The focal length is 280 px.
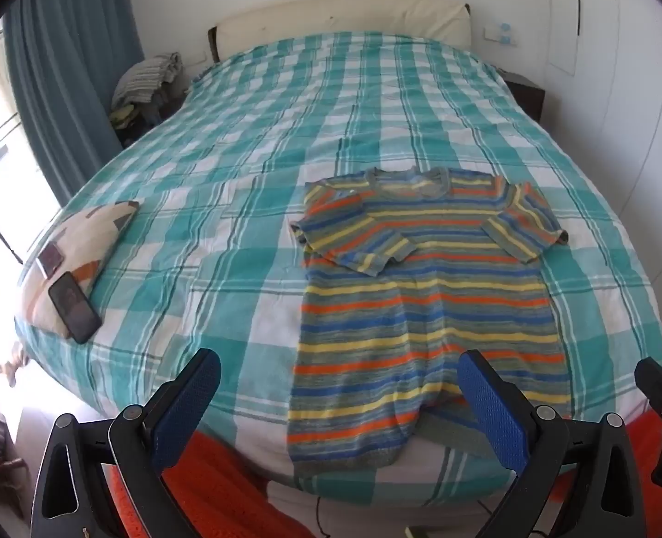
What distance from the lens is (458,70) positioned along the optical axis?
1096 millimetres

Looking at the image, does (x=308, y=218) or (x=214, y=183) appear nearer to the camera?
(x=308, y=218)

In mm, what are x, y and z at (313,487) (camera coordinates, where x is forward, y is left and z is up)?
(281, 24, -274)

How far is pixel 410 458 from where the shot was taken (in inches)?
10.21

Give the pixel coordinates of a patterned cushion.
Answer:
(87, 240)

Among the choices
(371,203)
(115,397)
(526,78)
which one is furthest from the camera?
(526,78)

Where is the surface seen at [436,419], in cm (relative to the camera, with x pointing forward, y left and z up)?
(26.7, -11.5, -16.6)

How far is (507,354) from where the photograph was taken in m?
0.288

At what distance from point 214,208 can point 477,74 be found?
1.430m

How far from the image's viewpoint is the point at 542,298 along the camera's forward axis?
32.4cm

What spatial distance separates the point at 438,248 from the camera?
1.350 ft

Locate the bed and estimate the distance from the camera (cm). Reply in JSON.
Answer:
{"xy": [258, 116], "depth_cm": 93.1}

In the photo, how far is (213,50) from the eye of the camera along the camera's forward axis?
1501mm

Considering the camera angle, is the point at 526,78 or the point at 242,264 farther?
the point at 526,78

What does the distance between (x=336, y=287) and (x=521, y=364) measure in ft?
0.881

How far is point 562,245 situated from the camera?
37.8 centimetres

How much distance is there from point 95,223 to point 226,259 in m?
0.437

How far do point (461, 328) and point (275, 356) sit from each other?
9.19 inches

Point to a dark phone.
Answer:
(74, 308)

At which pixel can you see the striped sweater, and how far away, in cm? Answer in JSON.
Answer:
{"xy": [426, 296], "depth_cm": 35.8}

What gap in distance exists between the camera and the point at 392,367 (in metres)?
0.307
